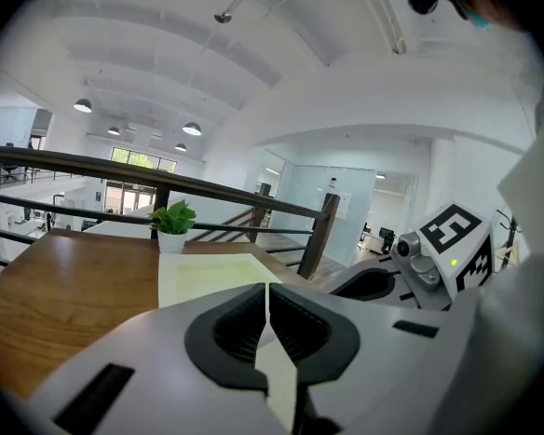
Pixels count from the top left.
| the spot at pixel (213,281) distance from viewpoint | 0.38 m |
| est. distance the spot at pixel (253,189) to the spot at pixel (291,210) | 2.71 m |
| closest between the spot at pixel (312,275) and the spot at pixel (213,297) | the spot at pixel (213,297) |
